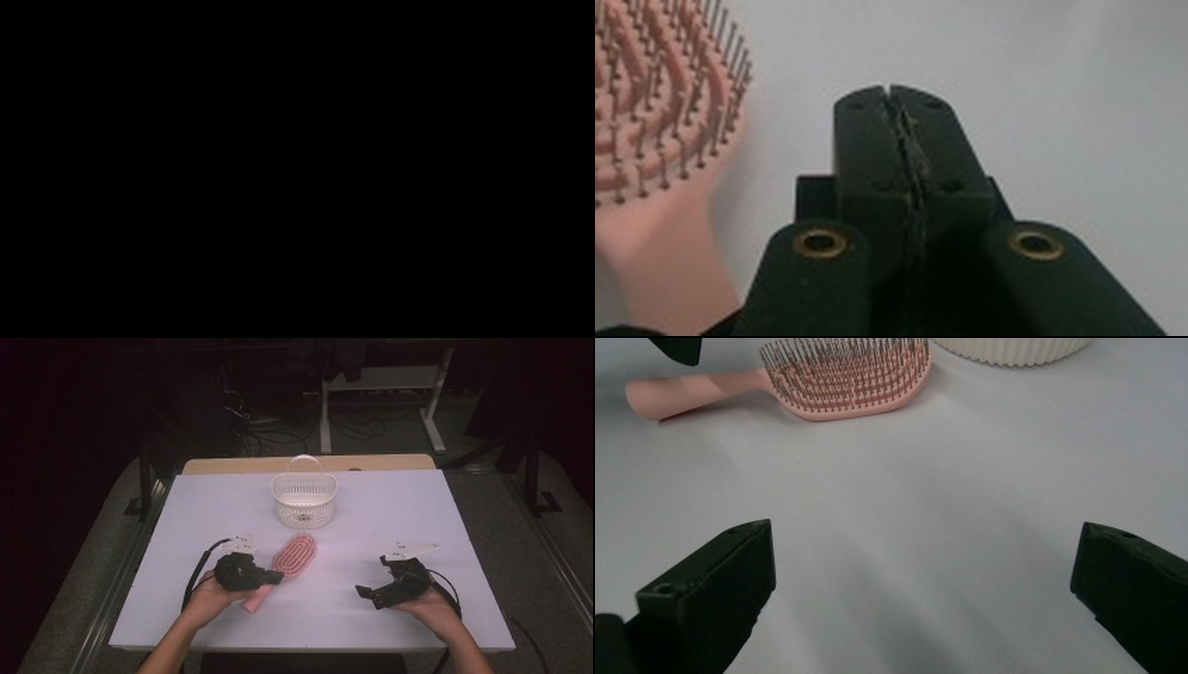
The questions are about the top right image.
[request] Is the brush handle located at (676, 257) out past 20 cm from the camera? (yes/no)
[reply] No
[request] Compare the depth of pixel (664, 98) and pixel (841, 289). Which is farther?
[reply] pixel (664, 98)
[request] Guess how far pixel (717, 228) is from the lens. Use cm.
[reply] 15.9
